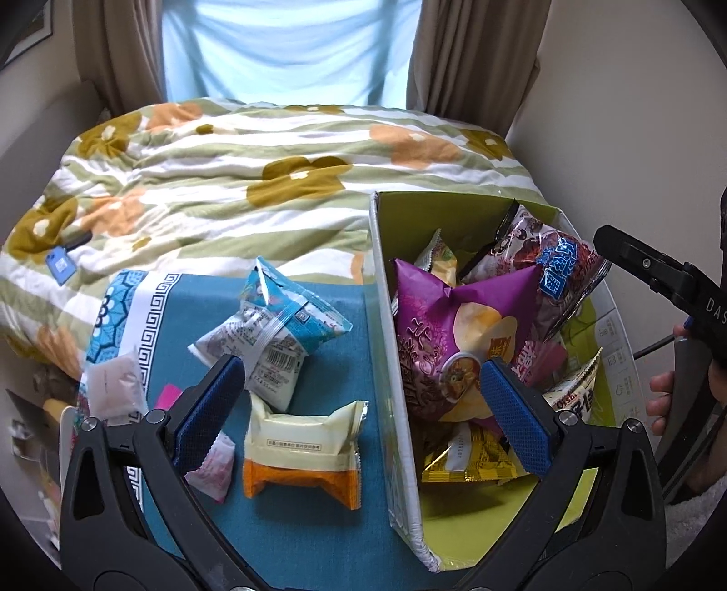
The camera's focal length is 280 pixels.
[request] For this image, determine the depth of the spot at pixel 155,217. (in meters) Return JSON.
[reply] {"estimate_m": 0.588}
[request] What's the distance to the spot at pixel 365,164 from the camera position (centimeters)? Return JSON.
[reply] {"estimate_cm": 74.4}
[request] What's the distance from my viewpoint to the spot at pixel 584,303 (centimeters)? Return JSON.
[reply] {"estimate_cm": 24.2}
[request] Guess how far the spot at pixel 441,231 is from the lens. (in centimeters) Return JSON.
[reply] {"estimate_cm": 28.2}
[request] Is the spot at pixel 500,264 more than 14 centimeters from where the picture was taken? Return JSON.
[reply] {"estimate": true}
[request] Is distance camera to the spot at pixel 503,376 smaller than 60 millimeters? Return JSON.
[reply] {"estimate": false}
